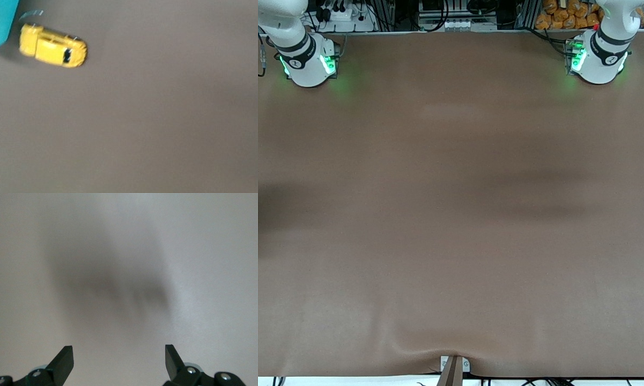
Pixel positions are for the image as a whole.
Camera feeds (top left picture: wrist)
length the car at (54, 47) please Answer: 10.6 cm
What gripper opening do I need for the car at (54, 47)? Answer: 5.2 cm
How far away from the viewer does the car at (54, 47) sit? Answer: 51.6 cm
